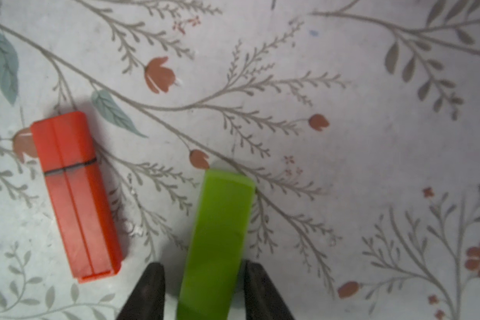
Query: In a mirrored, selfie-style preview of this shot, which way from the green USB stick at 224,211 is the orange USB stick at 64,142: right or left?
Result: right
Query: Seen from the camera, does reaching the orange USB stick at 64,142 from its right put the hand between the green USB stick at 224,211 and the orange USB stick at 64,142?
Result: yes
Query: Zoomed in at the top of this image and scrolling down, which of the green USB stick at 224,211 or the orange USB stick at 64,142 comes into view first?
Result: the orange USB stick
